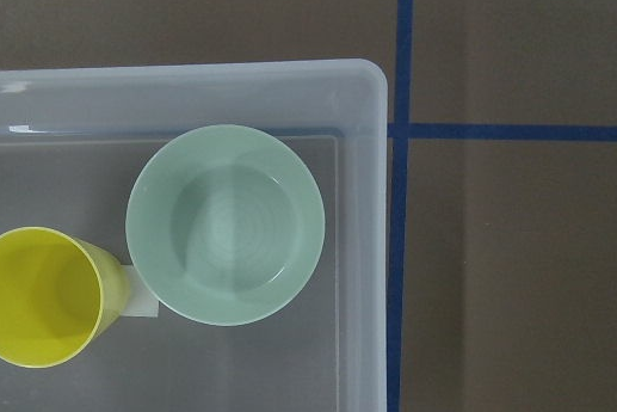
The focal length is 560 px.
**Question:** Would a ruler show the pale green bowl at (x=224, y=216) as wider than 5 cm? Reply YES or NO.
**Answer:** YES

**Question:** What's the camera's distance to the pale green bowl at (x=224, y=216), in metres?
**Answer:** 0.374

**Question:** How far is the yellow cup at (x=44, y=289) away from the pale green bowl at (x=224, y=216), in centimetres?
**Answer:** 12.8

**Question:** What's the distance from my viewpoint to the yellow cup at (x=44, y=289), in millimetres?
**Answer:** 366

